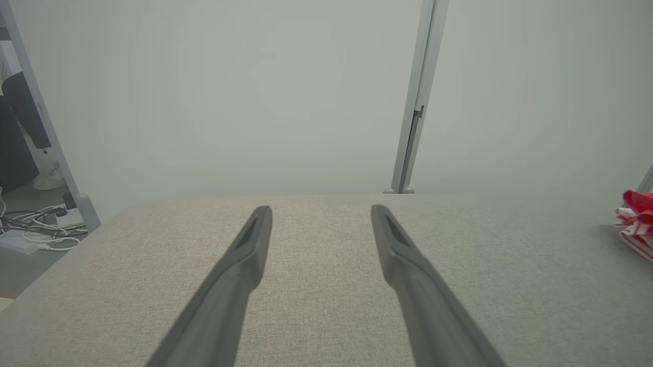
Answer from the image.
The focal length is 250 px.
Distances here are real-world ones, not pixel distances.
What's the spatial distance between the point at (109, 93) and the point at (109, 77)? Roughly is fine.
Around 4cm.
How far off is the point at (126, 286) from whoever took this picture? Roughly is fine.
Maybe 27cm.
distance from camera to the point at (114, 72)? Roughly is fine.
63cm.
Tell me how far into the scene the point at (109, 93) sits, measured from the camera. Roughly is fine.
65cm or so.
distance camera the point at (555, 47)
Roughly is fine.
It's roughly 69cm from the lens.
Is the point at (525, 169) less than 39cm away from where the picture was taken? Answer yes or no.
No
